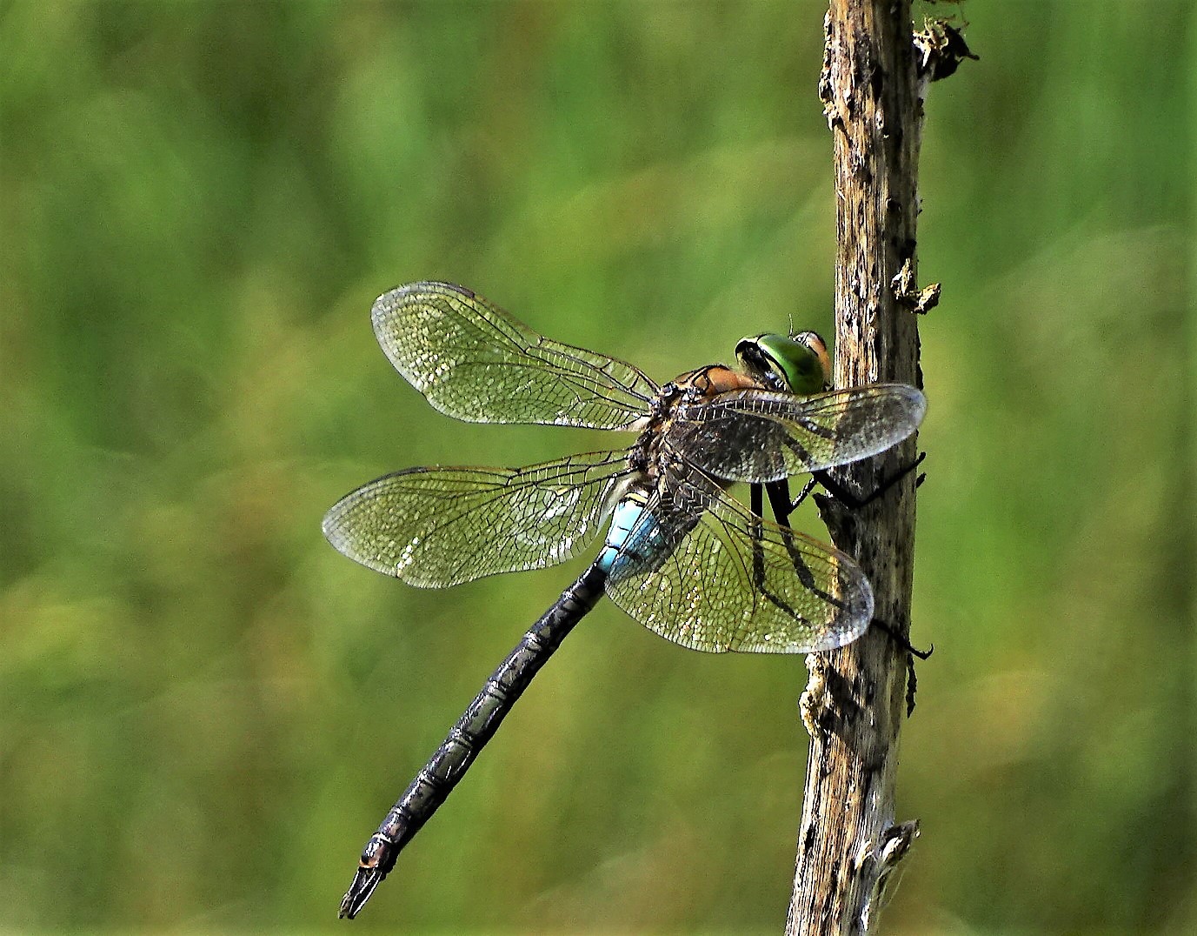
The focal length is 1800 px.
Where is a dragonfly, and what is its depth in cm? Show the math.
Position in the image: (625, 492)
Endpoints: (348, 555), (917, 425)
Size in the image = √((917 - 348)² + (555 - 425)²) = 584 px
Actual size ≈ 5.6 cm
Depth = focal length · actual size / size in the image = 1800 · 5.6 / 584 = 17.3 cm
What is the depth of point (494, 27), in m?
0.22
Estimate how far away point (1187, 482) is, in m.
0.20
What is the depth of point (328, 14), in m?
0.23
